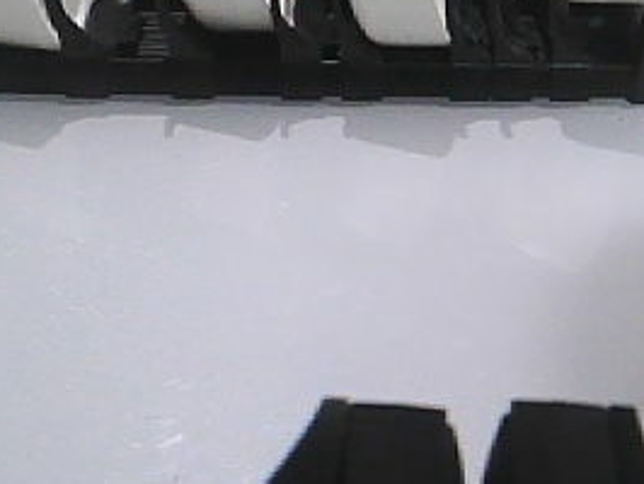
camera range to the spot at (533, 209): 23.4 in
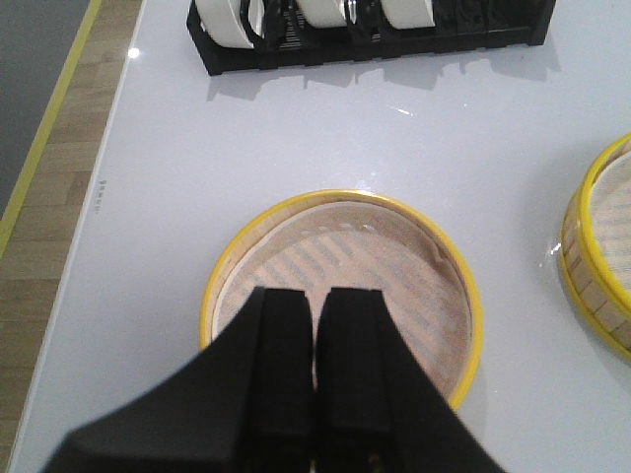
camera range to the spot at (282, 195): 20.4 in
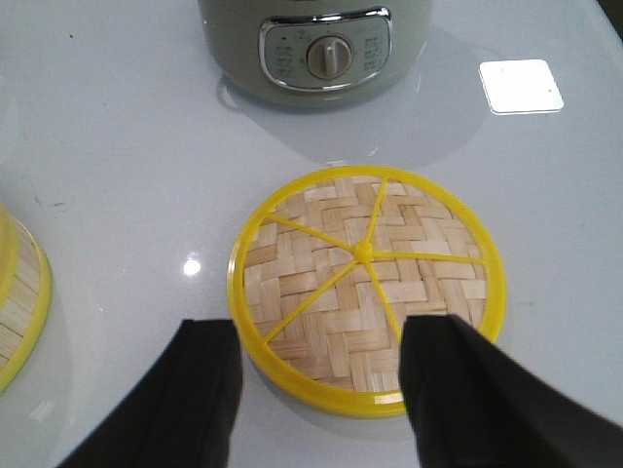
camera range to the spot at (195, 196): 18.3 in
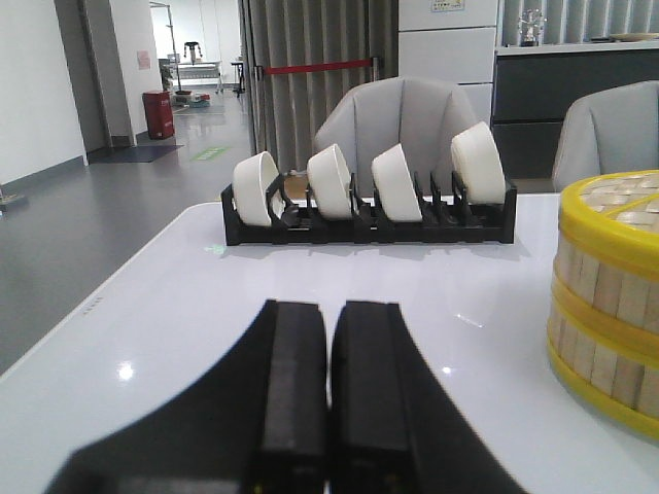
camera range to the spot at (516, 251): 26.4 in
